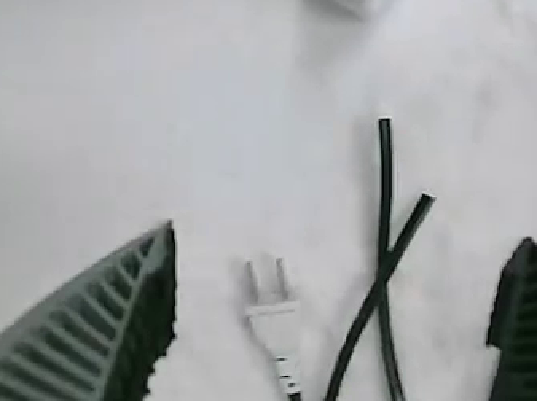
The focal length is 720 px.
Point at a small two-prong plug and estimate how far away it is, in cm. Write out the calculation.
Position in the image: (273, 311)
Opposite edges: (250, 327), (298, 327)
Apparent span = 298 - 250 = 48 px
True span ~ 1.9 cm
Depth = focal length * true span / apparent span = 720 * 1.9 / 48 = 28.5 cm
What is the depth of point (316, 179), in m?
0.284
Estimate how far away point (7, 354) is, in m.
0.095
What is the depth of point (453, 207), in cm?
27.3
